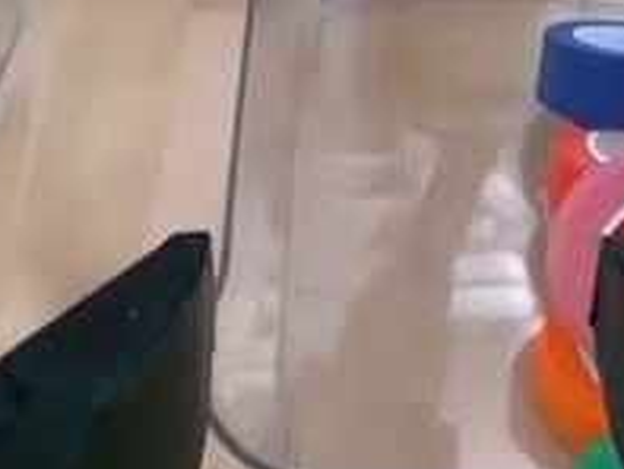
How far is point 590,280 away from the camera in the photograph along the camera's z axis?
0.929ft

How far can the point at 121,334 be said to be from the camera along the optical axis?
8.1cm

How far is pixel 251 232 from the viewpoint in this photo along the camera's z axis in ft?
1.180

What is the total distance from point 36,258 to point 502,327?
15.9cm

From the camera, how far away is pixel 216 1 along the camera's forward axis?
0.420 m

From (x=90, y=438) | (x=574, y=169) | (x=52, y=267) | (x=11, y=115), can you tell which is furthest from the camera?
(x=11, y=115)

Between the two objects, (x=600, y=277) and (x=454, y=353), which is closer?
(x=600, y=277)

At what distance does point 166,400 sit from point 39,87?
33.5 centimetres

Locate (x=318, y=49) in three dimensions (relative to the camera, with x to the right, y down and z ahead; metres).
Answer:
(0.002, -0.074, 0.404)

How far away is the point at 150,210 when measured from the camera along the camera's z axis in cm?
36.6

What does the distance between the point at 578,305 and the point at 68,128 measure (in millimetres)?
203

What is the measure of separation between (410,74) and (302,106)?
44mm

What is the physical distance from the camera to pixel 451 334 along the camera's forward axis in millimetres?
337

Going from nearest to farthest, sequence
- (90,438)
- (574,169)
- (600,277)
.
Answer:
(90,438), (600,277), (574,169)

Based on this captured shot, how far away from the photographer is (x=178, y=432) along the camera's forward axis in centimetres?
9.0

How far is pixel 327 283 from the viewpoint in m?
0.348

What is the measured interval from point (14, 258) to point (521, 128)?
0.188m

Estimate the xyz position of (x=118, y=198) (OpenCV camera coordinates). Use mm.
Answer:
(-69, -14, 370)

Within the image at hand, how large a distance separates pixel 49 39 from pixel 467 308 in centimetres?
20.2

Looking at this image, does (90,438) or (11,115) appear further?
(11,115)

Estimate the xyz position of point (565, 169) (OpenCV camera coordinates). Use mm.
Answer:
(79, -21, 322)

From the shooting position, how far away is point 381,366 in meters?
0.332
